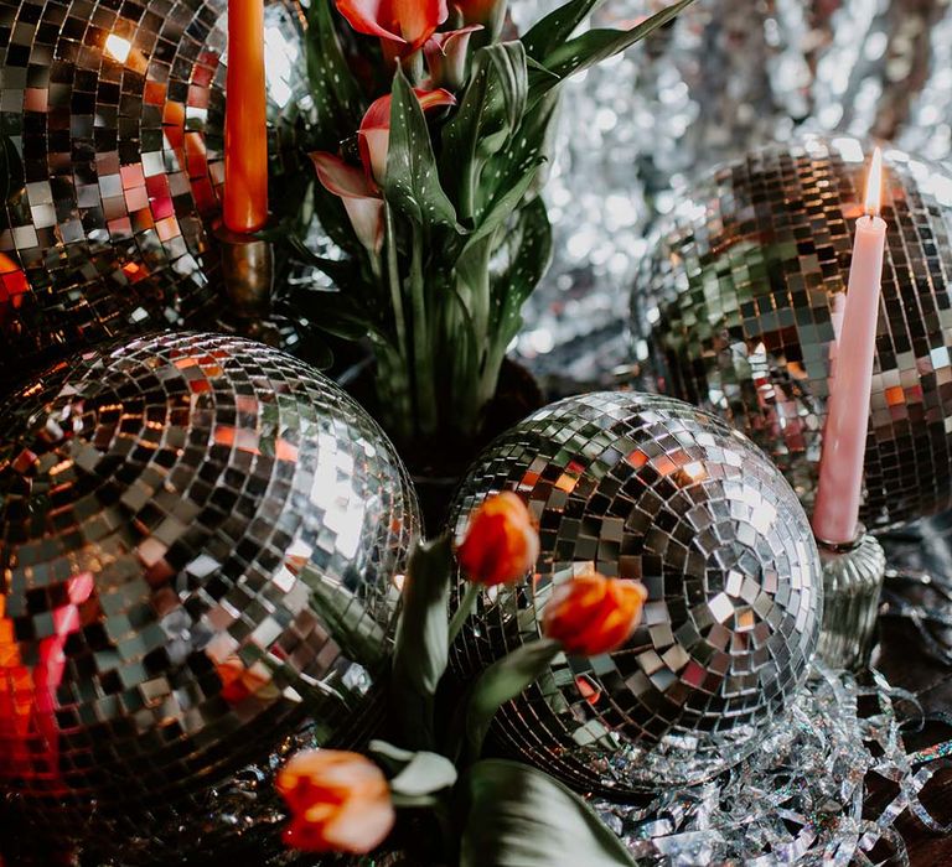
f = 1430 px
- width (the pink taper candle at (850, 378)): 1.8cm
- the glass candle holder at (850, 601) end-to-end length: 8.2cm
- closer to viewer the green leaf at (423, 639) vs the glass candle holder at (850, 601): The green leaf
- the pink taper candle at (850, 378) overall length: 21.1cm
